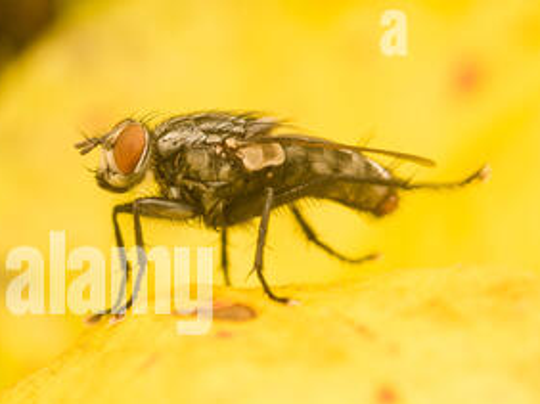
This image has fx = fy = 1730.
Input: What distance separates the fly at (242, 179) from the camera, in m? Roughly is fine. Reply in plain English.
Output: The z-distance from the camera to the fly at (242, 179) is 0.05 m.
